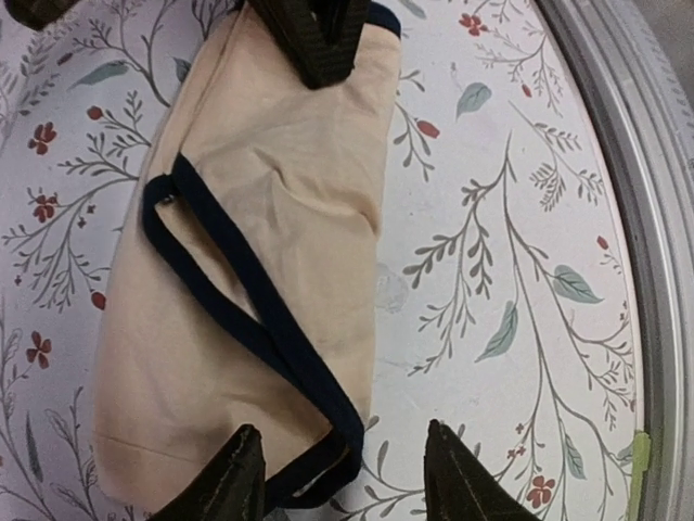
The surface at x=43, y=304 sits 111 mm from the camera.
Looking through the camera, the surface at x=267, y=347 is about 95 mm away.
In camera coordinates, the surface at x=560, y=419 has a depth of 132 mm.
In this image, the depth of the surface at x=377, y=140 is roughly 129 mm.
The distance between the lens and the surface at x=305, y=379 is 93 mm.
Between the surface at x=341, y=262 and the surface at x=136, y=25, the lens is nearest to the surface at x=341, y=262.
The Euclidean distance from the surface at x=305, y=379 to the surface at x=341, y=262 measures 36 mm.
